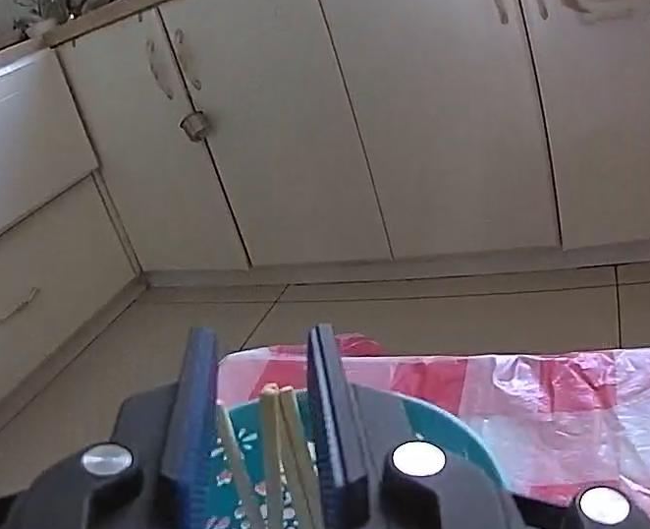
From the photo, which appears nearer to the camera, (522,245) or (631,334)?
(631,334)

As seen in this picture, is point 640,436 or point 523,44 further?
point 523,44

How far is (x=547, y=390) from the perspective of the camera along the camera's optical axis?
1.259 ft

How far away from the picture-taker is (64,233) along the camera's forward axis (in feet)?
4.58

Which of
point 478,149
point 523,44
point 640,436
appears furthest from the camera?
point 478,149

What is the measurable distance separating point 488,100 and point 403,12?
223 millimetres

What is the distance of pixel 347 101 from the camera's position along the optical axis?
3.801 ft

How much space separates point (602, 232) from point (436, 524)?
3.797 feet

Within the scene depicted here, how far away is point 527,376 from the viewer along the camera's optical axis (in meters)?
0.40

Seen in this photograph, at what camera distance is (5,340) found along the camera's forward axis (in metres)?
1.23

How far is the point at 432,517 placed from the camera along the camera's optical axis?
7.3 centimetres

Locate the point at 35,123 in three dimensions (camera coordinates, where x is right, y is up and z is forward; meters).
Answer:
(-0.679, 0.323, 1.279)

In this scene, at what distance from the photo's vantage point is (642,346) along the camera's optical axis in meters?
0.95

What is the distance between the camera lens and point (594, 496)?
0.07m

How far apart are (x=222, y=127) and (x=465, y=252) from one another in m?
0.59

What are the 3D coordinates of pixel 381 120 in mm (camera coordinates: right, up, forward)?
(112, 277, 1152)

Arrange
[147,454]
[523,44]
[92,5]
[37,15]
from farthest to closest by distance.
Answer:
[37,15] > [92,5] > [523,44] > [147,454]

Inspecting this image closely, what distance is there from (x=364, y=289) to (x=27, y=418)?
842 millimetres

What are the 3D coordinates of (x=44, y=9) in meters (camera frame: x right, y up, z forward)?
(-0.913, 0.826, 1.700)

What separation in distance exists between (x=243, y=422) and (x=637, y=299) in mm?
1038

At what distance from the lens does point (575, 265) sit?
1163mm

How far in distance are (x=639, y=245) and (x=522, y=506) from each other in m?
1.17
